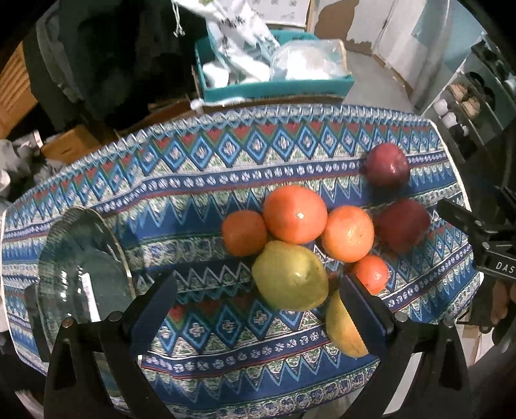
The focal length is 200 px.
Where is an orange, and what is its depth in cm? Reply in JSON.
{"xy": [294, 213], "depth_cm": 18.0}
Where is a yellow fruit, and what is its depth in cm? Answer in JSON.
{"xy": [291, 278], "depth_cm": 16.0}
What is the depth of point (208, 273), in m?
0.200
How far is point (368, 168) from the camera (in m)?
0.239
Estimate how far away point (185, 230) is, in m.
0.207
